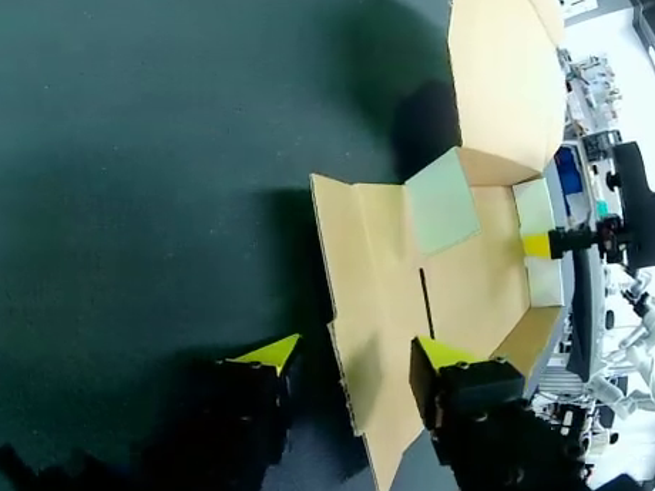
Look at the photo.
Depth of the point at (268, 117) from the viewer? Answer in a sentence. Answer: It's about 0.113 meters away.
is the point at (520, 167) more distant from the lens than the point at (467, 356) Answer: yes
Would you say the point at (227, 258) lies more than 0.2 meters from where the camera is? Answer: no
